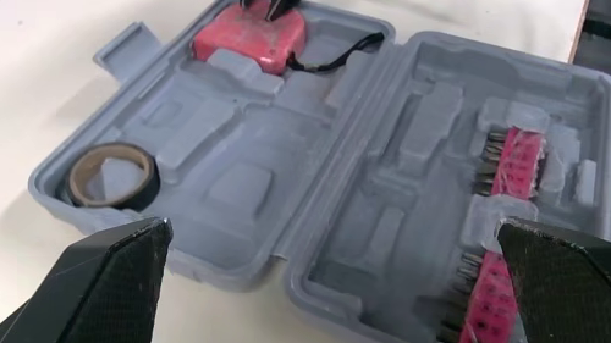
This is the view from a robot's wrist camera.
Assuming the lens faces north, is the black strap @ <376, 38> east or west of the tape roll @ <86, 167>?
east
After a left-right flip of the image, is the black strap @ <376, 38> to the right or left of the tape roll @ <86, 167>?
left
Calling sorted(objects, key=lambda o: o.y) on pixel coordinates with y pointing down, which is first, the black strap @ <376, 38> or the tape roll @ <86, 167>?
the black strap
